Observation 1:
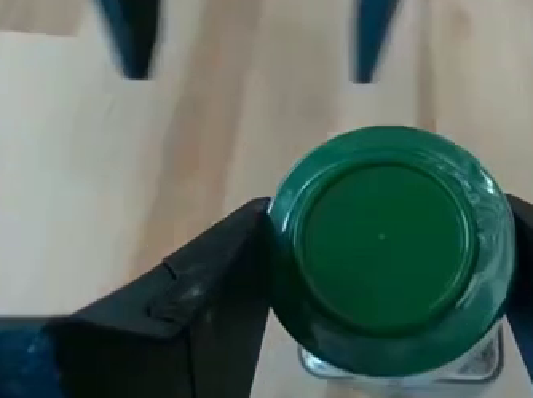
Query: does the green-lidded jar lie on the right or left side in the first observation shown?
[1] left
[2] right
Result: [2] right
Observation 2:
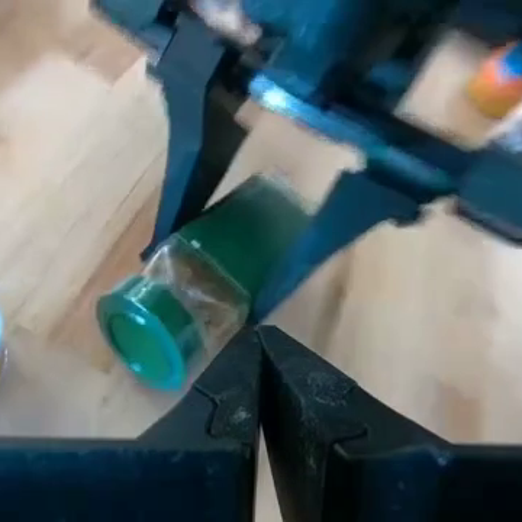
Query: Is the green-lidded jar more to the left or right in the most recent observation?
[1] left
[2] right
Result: [1] left
